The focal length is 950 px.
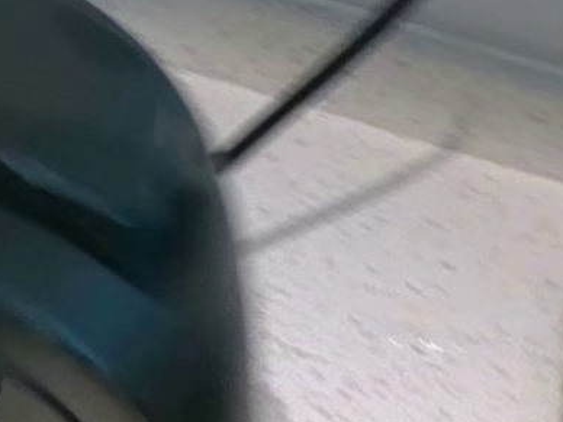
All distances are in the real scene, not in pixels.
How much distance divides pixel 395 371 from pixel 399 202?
0.263ft

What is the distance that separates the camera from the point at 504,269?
0.37 metres

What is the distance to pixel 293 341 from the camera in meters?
0.34

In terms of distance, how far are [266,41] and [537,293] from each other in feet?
0.50

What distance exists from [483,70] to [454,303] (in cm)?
10.1

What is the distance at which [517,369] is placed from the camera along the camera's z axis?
342 mm

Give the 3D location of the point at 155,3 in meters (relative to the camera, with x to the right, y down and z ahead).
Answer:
(-0.052, -0.085, 0.404)

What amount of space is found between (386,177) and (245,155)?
0.06 meters

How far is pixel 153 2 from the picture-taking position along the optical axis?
404mm

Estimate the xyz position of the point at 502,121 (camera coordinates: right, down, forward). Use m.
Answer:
(0.092, -0.037, 0.398)

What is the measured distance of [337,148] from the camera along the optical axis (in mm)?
400

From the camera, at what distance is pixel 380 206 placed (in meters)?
0.38

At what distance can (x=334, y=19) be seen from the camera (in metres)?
0.40

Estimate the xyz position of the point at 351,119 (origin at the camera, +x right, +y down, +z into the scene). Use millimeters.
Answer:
(30, -38, 404)

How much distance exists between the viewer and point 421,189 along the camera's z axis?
15.47 inches

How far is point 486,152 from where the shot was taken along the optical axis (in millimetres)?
401
